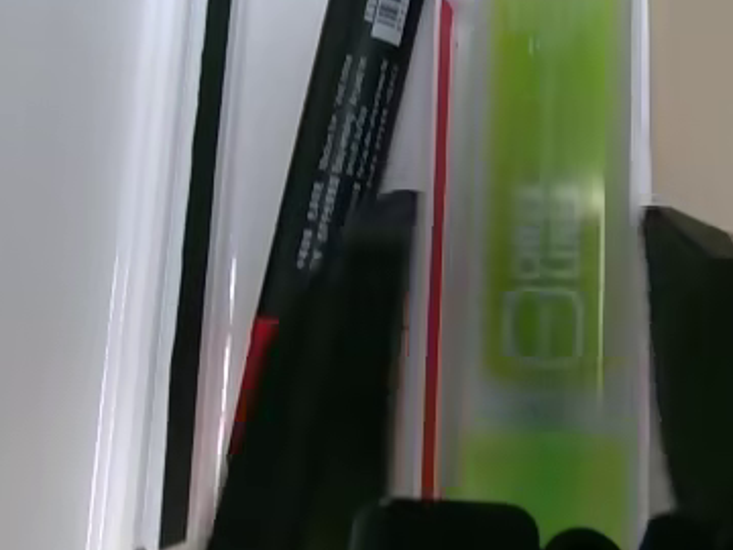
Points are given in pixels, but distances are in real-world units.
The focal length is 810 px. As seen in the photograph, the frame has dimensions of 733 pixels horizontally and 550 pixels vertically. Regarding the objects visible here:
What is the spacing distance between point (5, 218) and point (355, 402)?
0.087m

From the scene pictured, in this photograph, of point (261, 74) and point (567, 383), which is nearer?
point (567, 383)

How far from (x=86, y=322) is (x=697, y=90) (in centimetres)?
12.1

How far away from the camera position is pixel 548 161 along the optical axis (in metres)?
0.140

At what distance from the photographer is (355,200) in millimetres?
150

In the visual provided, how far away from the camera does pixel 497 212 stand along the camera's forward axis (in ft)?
0.464

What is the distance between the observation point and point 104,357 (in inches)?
6.13

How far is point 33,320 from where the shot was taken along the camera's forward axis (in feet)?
0.473

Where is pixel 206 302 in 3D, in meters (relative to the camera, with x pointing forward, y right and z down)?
(0.165, -0.031, 0.005)

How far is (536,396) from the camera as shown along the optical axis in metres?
0.138

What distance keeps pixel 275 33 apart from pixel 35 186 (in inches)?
2.19

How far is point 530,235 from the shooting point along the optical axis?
0.140m

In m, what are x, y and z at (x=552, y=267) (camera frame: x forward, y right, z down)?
(0.139, 0.033, -0.001)

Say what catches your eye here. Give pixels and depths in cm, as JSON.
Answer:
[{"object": "lime-green highlighter", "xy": [536, 239], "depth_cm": 14.0}]

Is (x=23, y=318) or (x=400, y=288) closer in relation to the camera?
(x=400, y=288)

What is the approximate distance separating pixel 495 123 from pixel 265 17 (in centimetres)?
5.7

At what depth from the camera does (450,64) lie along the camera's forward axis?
150mm

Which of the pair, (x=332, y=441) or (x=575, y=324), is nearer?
(x=332, y=441)
